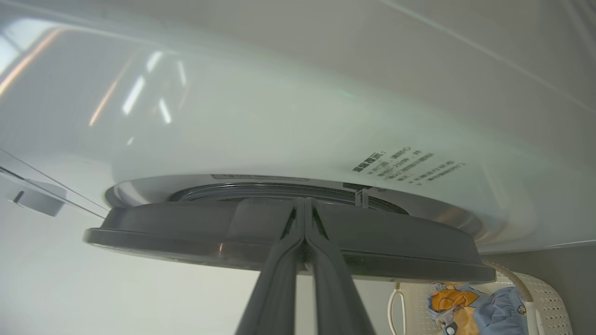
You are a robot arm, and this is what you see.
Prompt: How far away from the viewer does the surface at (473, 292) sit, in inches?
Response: About 16.6 inches.

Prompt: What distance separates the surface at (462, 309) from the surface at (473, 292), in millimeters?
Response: The distance is about 39 millimeters.

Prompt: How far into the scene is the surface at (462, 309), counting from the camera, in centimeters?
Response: Depth: 42.6 centimeters.

